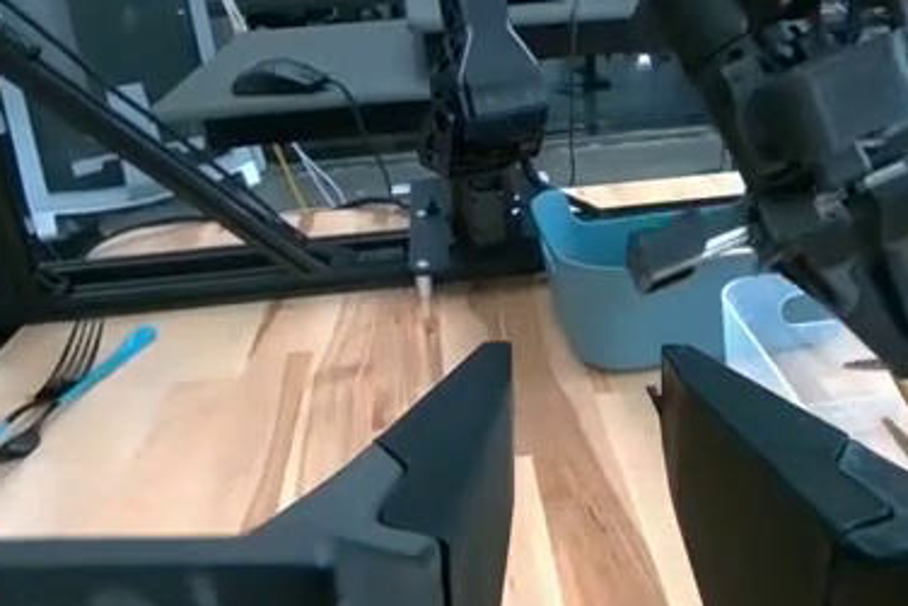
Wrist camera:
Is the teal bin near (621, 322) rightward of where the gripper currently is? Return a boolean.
true
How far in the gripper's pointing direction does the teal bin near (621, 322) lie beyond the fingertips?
about 327 mm
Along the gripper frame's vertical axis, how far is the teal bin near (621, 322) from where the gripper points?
down by 159 mm
